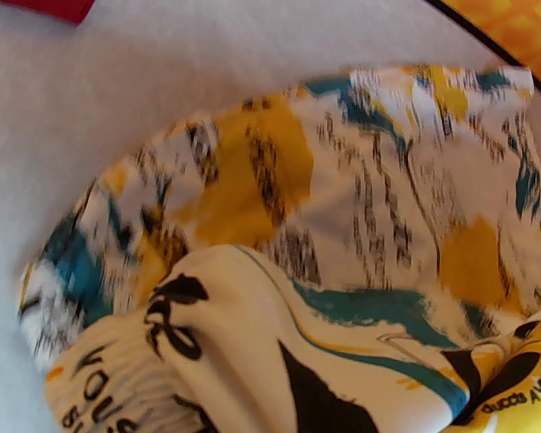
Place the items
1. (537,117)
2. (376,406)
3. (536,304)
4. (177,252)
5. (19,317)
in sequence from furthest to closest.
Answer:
(537,117) → (536,304) → (177,252) → (19,317) → (376,406)

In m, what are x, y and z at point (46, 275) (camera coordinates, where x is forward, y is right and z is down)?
(0.215, -0.119, 0.030)

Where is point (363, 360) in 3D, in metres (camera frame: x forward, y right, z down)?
(0.082, 0.017, 0.028)

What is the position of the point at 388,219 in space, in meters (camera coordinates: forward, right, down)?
(0.318, 0.084, 0.002)

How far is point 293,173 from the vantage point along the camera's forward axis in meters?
0.29

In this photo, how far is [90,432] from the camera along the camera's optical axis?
0.257ft

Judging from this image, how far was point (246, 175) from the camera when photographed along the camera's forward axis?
27.5cm

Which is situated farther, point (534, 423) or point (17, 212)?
point (17, 212)

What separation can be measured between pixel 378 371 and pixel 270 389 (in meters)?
0.02

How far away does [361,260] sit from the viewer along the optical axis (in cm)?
30.1

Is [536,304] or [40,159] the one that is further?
[536,304]

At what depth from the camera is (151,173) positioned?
0.823 ft

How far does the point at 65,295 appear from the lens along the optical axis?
21.7cm

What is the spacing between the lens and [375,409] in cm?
7.3

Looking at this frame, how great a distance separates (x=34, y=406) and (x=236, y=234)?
0.15 metres

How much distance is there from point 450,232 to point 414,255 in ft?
0.15

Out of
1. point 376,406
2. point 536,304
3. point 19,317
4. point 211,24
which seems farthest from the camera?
point 536,304

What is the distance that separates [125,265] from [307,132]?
5.75 inches

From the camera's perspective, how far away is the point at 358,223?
0.30 m

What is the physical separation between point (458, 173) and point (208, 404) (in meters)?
0.34

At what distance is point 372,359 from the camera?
8.4 cm

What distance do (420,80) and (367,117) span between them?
7.7 cm

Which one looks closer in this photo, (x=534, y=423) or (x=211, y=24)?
(x=534, y=423)
